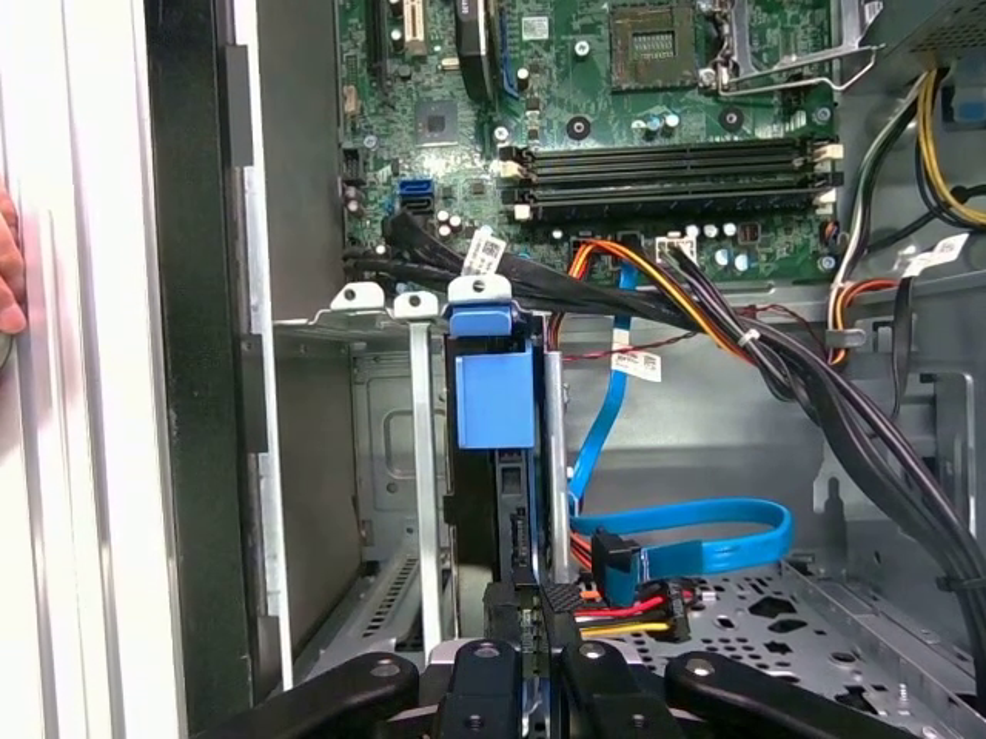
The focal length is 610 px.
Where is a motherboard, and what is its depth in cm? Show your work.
Pixel: (546, 123)
Opposite edges: (342, 140), (834, 140)
Size in pixels = 834 - 342 = 492 px
Actual size: about 24.0 cm
Distance from the camera = focal length * actual size / size in pixels = 610 * 24.0 / 492 = 29.8 cm
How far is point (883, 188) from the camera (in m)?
0.304
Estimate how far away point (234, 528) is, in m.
0.158
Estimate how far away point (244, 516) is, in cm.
16.0
